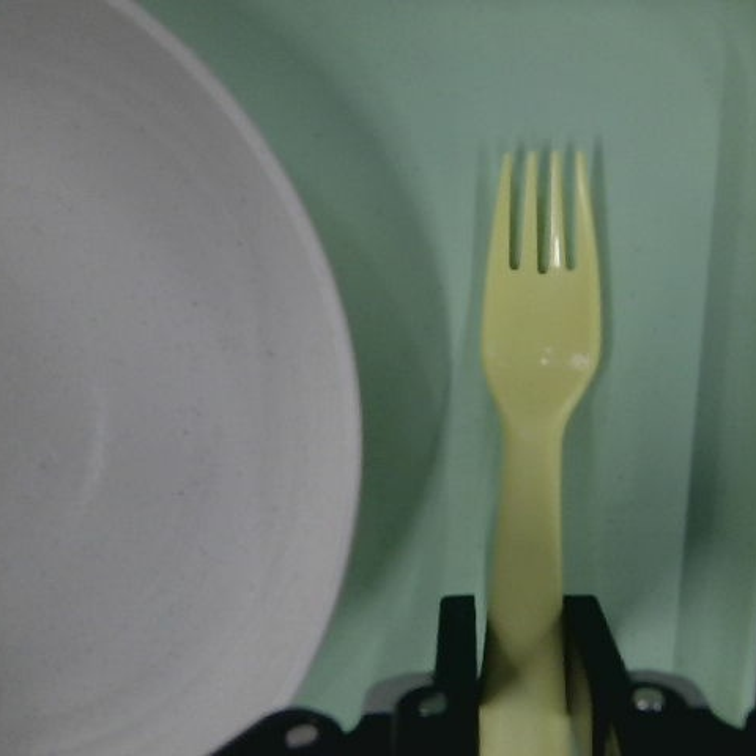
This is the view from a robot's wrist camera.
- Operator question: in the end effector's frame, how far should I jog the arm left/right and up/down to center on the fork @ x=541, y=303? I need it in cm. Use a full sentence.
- The sideways and vertical offset from the gripper's axis to the fork @ x=541, y=303 is 0.5 centimetres to the right and 7.4 centimetres up.
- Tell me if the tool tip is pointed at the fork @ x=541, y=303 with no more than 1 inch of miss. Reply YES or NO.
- NO.
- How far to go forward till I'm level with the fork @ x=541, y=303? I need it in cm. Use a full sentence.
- Counting only the direction the gripper points, the fork @ x=541, y=303 is ahead of the jaw tips by 0.6 centimetres.
